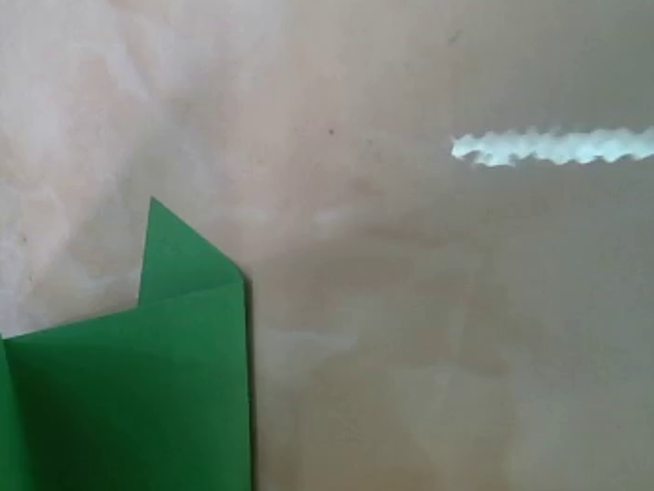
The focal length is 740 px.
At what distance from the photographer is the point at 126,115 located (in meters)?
0.094

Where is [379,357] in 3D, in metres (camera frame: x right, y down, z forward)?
(0.005, 0.011, 0.070)

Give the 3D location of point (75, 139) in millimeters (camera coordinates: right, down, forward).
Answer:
(-36, -15, 105)

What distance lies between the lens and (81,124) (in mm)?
103

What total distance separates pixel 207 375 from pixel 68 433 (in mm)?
39

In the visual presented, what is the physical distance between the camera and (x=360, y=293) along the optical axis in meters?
0.071

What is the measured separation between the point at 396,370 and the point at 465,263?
1.3 cm

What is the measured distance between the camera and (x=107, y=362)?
0.102 m

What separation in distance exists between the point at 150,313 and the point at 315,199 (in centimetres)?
3.3

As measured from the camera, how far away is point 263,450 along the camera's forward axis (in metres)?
0.086

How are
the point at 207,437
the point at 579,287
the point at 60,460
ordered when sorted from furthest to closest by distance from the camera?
the point at 60,460
the point at 207,437
the point at 579,287

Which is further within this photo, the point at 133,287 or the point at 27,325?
the point at 27,325

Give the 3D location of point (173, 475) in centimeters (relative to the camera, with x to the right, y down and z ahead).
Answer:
(-2.1, 3.1, 9.6)

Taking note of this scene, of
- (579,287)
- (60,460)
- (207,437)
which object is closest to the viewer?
(579,287)

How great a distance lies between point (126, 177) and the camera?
0.097 metres

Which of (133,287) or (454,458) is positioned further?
(133,287)

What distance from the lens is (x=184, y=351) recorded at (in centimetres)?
9.0

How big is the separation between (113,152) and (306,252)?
0.123ft

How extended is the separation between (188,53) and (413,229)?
35 millimetres

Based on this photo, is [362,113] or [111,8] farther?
[111,8]

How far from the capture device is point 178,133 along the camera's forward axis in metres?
0.087

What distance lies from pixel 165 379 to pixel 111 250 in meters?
0.022

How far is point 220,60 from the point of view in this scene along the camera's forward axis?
3.11 inches
